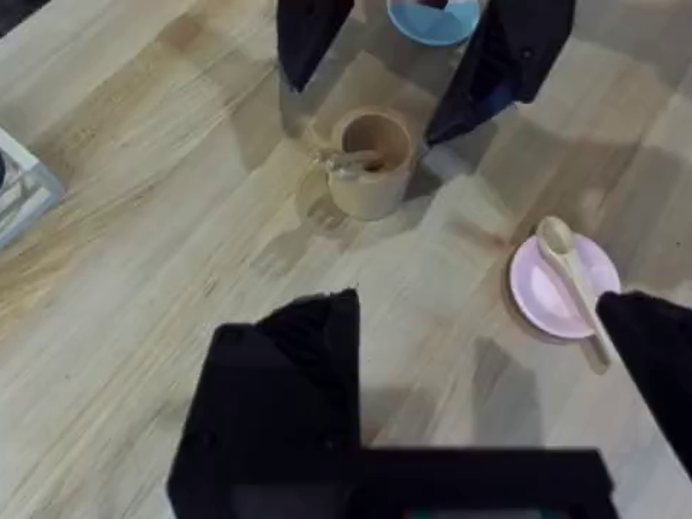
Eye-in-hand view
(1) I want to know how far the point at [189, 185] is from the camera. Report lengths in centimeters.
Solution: Roughly 38.4 cm.
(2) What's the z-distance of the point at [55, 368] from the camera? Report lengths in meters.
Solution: Around 0.335 m.
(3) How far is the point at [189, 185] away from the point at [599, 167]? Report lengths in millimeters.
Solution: Around 316 mm, point to point.
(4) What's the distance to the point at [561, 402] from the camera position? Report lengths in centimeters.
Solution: It's 34.7 cm away.
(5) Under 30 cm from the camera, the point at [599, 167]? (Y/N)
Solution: N.
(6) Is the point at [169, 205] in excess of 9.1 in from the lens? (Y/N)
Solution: Y.
